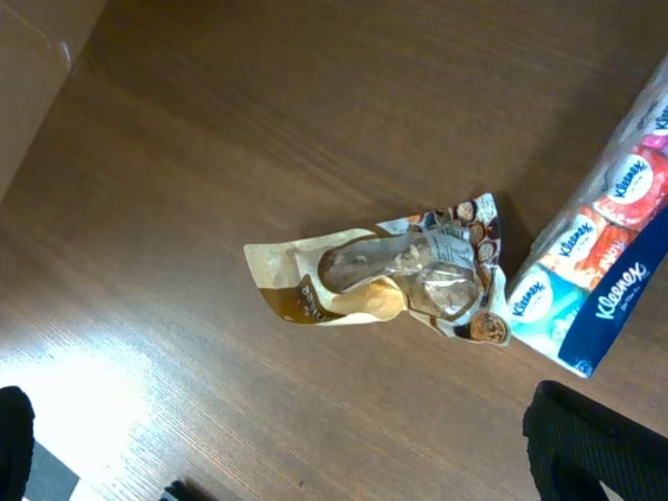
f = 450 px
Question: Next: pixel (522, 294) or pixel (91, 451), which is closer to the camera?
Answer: pixel (522, 294)

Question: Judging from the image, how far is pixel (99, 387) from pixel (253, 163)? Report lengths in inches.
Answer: roughly 11.2 inches

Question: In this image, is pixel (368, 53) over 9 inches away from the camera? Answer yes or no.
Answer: yes

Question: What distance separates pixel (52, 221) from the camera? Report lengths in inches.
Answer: roughly 19.5 inches

